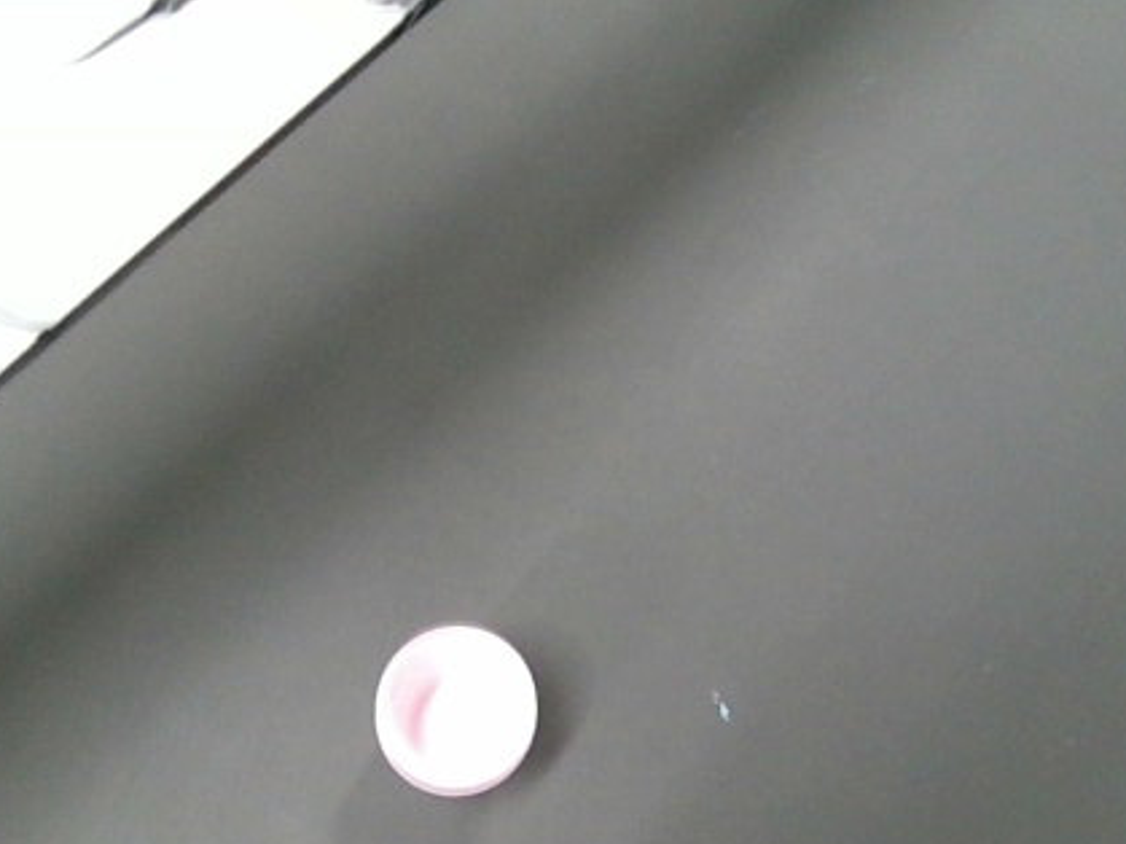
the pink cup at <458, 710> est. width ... 77 mm
